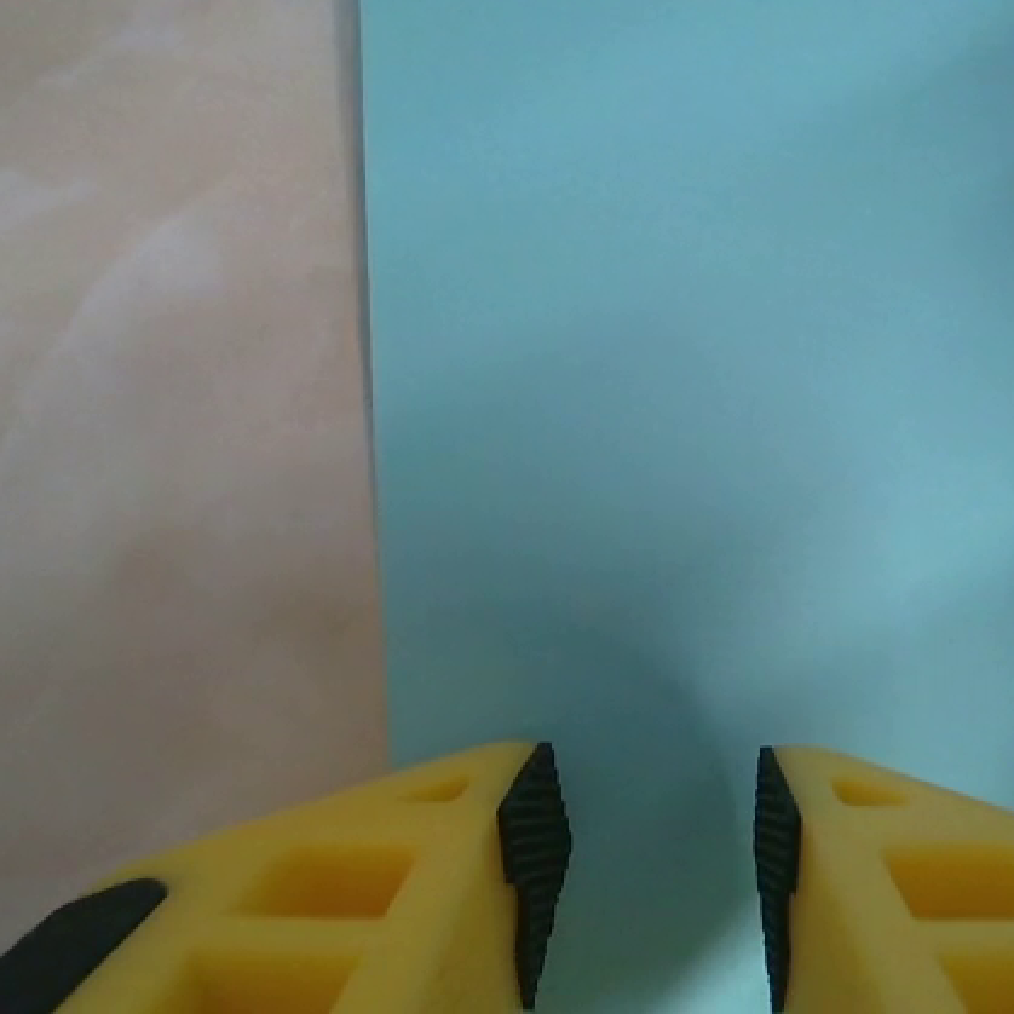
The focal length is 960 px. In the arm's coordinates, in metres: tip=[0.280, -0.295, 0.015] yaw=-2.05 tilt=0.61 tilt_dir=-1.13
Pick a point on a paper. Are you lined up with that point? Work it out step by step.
Paper: at (785, 168)
Spot straight below the gripper: (632, 774)
Gap right in the picture ≈ 0.017 m
Gap up in the picture ≈ 0.064 m
Picture right, in the arm's axes = (cos(yaw), sin(yaw)) = (cos(-2.05), sin(-2.05)) = (-0.461, -0.887)
Picture up, in the arm's axes = (-sin(yaw), cos(yaw)) = (0.887, -0.461)
Move = gap right · picture right + gap up · picture up = 0.017 · (-0.461, -0.887) + 0.064 · (0.887, -0.461) = (0.049, -0.045) m
New position = tip + move = (0.280, -0.295) + (0.049, -0.045) = (0.329, -0.340) m
Distance to move = √(0.049² + (-0.045)²) = 0.067 m
Lined up (within 0.02 m)? 0.067 ≥ 0.02, so no
